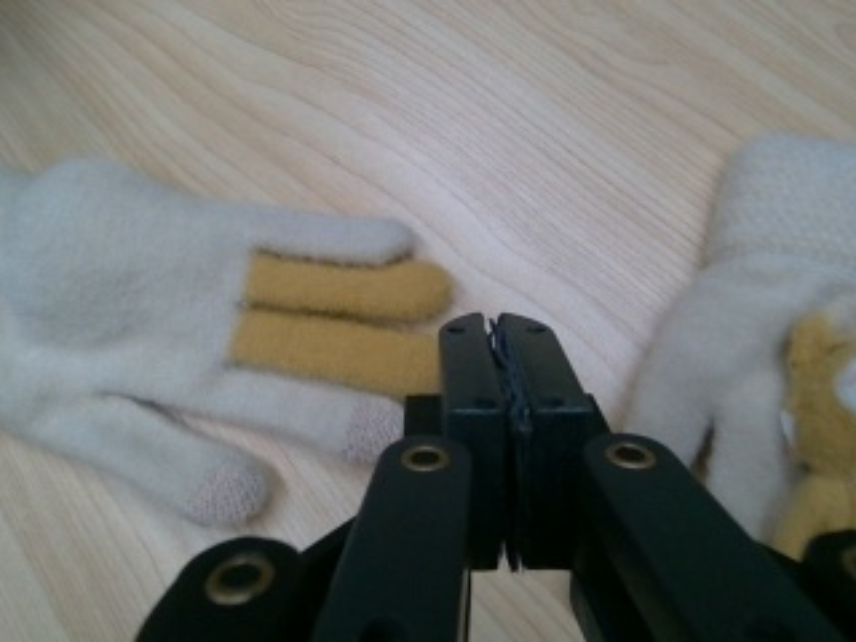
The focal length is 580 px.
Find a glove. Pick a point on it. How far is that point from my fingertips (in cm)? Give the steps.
Where the fingertips would meet: pixel (486, 365), depth ≈ 11.2 cm
Glove: pixel (84, 314), depth ≈ 17.6 cm
Forward = object depth - fingertip depth = 17.6 - 11.2 = 6.4 cm
Right of the fingertips ≈ -11.7 cm
Down from the fingertips ≈ -1.1 cm
Total distance = √(forward² + right² + down²) = √(6.4² + (-11.7)² + (-1.1)²) = 13.4 cm
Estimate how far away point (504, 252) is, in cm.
19.4
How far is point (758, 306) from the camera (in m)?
0.18
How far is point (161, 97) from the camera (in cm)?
22.9
